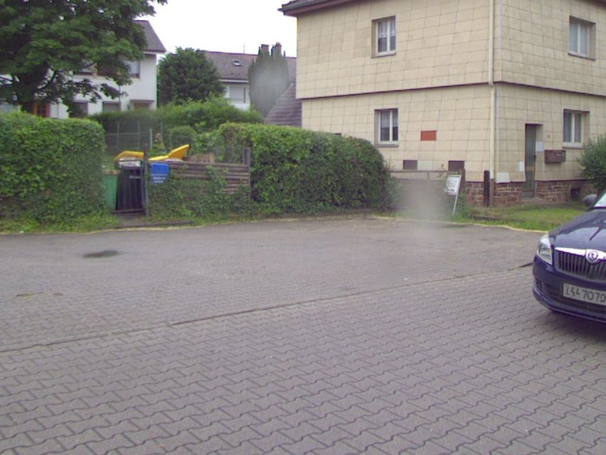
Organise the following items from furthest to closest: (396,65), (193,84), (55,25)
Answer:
(193,84)
(55,25)
(396,65)

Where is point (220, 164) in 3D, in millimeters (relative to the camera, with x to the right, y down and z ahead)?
(-1805, -1335, 14819)

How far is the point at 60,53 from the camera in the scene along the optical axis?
25.5 m

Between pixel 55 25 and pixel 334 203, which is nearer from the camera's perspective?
pixel 334 203

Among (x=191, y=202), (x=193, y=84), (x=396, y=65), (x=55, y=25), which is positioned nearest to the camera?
(x=191, y=202)

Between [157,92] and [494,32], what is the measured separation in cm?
4006

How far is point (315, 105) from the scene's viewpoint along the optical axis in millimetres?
22547

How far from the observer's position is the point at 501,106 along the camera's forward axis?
17.1 m

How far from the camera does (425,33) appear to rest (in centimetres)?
1854

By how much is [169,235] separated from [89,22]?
17067 mm

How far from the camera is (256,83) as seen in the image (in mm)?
36839

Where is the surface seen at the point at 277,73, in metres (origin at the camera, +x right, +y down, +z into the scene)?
(-1.38, -8.21, 36.91)

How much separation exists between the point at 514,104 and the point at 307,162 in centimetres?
583

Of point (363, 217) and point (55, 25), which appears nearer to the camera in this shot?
point (363, 217)

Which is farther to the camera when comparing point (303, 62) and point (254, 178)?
point (303, 62)

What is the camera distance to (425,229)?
1399cm

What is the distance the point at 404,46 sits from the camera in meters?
19.1

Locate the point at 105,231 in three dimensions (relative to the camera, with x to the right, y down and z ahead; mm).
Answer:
(-3517, 62, 12239)

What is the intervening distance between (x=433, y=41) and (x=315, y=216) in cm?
612

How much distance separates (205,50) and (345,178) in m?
38.7

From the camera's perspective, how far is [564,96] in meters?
19.1

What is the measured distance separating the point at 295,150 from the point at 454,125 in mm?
4853

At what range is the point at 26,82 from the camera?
97.8 feet
